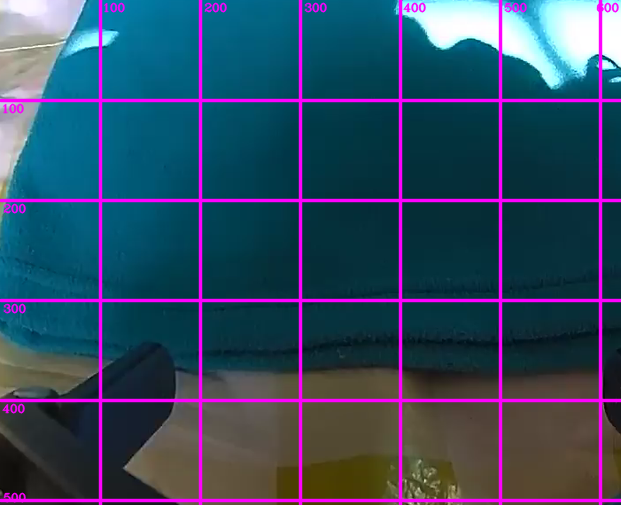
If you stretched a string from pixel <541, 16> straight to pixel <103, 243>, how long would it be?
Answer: 192 mm
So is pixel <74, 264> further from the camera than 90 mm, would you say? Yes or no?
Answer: yes
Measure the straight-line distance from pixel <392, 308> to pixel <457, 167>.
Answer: 53 mm
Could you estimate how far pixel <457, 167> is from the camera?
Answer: 207 mm
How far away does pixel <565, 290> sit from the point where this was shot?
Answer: 184 mm
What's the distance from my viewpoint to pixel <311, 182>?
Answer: 212 mm
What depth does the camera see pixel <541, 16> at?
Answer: 248 mm
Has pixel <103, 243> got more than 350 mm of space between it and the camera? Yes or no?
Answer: no
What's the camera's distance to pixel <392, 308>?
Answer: 188 mm
